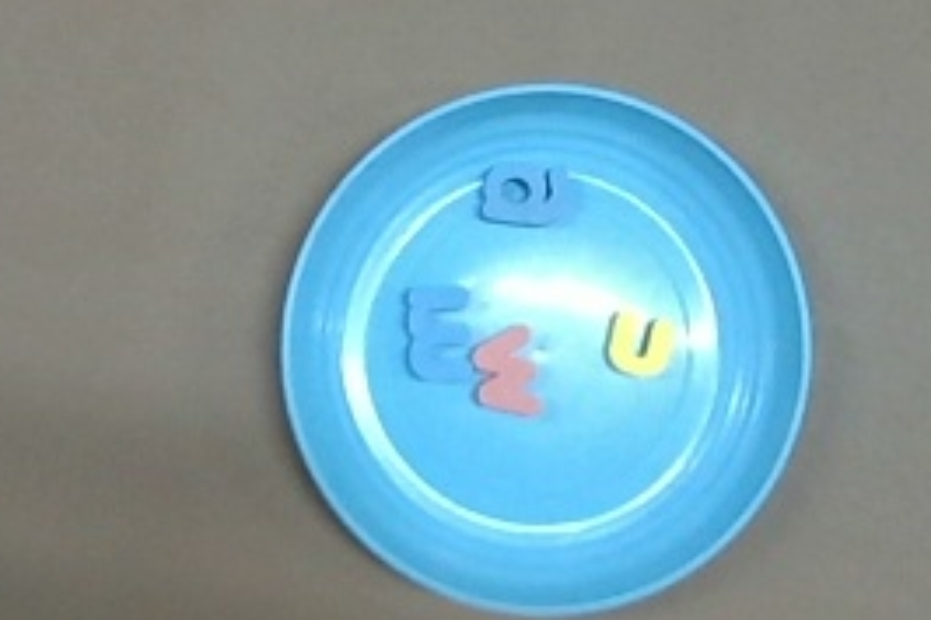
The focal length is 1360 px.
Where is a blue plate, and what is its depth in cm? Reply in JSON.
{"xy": [547, 299], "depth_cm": 52.2}
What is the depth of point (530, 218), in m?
0.519
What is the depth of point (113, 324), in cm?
52.7
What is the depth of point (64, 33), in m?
0.520
